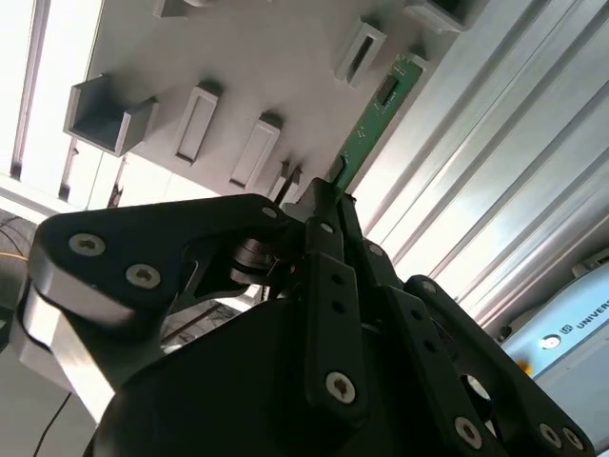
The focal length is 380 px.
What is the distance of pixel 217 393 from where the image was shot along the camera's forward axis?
63mm

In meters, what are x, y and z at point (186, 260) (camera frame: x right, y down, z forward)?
(-0.028, 0.009, 0.092)

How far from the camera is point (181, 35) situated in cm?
24.4

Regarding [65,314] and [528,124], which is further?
[528,124]

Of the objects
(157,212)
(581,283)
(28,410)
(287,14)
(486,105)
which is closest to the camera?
(157,212)

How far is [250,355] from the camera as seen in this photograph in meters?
0.073

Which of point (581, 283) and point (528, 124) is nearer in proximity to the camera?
point (528, 124)

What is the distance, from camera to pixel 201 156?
0.939ft

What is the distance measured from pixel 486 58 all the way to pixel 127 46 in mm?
240

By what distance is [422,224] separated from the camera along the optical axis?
318 mm

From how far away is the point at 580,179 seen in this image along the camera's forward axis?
291mm

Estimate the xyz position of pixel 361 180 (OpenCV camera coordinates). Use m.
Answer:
(0.046, -0.036, 0.299)

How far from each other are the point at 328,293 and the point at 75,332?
52 mm

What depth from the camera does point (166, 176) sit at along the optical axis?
305mm

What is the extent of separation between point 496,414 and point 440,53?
0.732 feet

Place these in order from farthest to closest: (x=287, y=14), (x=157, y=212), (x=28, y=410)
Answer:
(x=28, y=410) > (x=287, y=14) > (x=157, y=212)

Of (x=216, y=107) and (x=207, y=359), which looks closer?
(x=207, y=359)

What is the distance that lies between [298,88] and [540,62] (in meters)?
0.163

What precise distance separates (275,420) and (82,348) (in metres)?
0.037

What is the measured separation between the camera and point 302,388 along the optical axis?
63 millimetres

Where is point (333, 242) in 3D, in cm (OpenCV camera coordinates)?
(1.0, 0.5, 12.2)

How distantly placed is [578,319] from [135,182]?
386 millimetres

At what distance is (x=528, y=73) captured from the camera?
254mm
